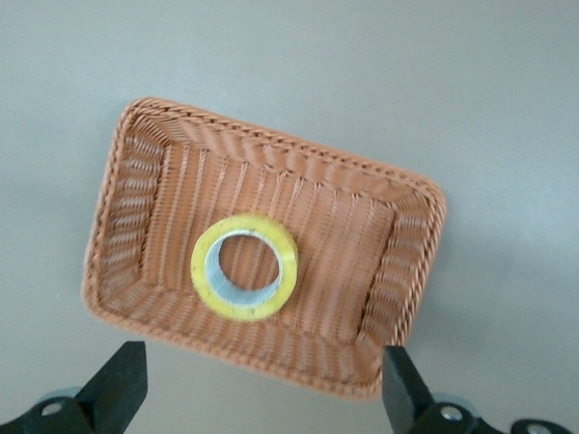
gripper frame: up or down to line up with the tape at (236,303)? down
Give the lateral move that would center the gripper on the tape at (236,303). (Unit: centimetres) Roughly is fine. 5 left
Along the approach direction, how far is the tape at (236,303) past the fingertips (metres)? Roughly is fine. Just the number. 0.26
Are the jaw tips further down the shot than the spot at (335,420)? no
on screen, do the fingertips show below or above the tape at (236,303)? below
